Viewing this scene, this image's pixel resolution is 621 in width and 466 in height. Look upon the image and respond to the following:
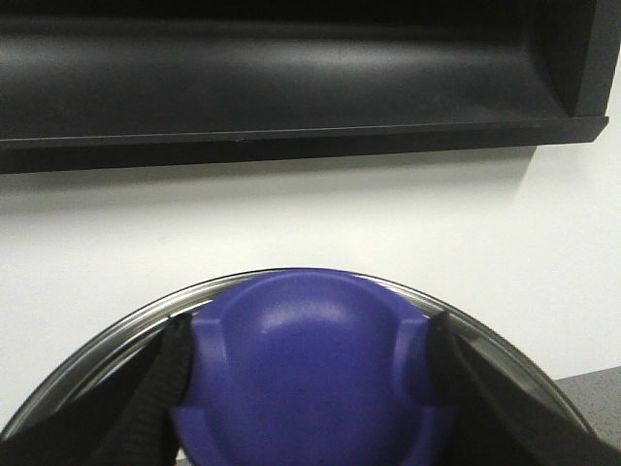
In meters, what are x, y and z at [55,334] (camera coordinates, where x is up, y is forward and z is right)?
(-0.102, 0.408, -0.215)

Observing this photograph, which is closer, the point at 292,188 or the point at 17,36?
the point at 17,36

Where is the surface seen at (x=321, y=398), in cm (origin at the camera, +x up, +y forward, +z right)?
(-4.0, 10.4, 0.2)

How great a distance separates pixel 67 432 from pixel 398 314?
71mm

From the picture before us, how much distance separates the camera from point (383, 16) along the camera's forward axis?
0.394 m

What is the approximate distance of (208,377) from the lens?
0.100 metres

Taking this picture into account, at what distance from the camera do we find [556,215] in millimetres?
518

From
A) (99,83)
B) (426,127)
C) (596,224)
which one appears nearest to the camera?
(99,83)

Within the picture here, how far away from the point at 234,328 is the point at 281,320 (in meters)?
0.012

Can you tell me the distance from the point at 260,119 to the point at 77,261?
0.638ft

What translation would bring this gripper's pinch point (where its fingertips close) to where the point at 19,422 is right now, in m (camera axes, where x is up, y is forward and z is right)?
(-0.026, 0.021, -0.082)

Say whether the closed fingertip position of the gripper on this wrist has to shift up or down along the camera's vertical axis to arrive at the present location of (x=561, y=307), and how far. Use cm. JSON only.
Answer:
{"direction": "down", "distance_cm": 7.3}

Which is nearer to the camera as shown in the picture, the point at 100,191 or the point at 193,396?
the point at 193,396

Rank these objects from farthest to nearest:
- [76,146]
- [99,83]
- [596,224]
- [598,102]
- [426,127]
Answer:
[596,224] → [598,102] → [426,127] → [99,83] → [76,146]

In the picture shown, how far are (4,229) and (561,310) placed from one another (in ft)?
1.842

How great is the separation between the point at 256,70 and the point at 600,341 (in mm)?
519

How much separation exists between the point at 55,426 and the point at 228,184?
1.169ft

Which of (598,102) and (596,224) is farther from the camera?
(596,224)

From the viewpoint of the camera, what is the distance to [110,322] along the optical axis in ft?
1.371

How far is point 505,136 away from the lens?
0.405 m

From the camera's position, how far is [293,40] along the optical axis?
37.5cm

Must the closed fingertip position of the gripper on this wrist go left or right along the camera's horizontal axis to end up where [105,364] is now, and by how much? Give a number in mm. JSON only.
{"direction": "left", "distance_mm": 66}

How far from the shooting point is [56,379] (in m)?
0.146

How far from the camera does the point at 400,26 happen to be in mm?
400

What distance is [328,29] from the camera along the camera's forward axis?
15.04 inches

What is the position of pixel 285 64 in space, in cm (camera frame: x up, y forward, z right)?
(11.5, 36.9, -1.9)

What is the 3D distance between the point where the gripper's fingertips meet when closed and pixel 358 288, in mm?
19
